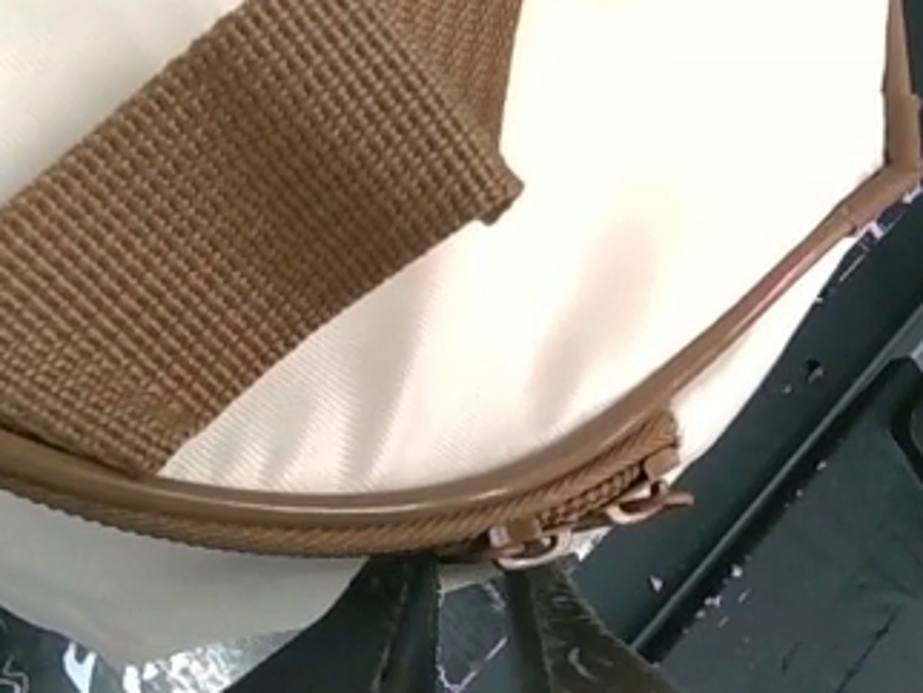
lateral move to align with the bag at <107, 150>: 1.2in to the left
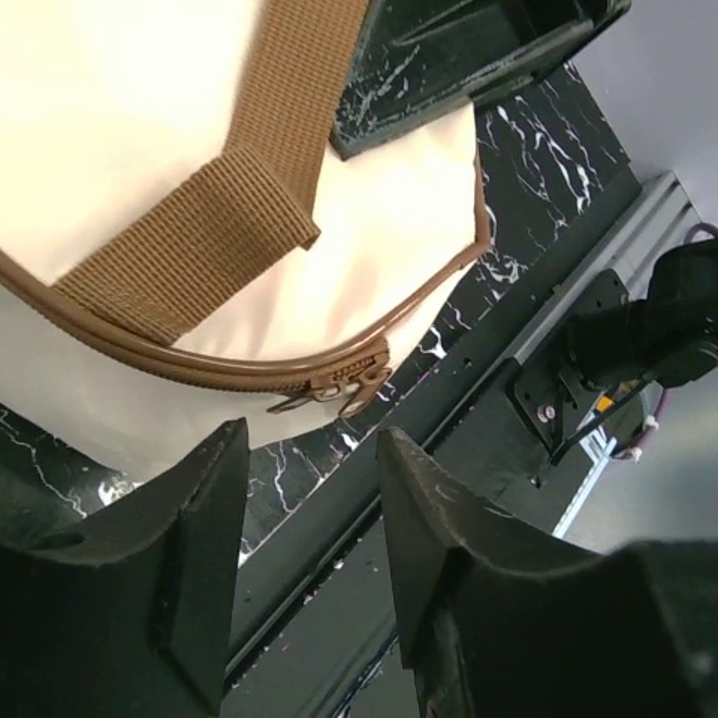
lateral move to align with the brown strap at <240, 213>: 0.6in to the left
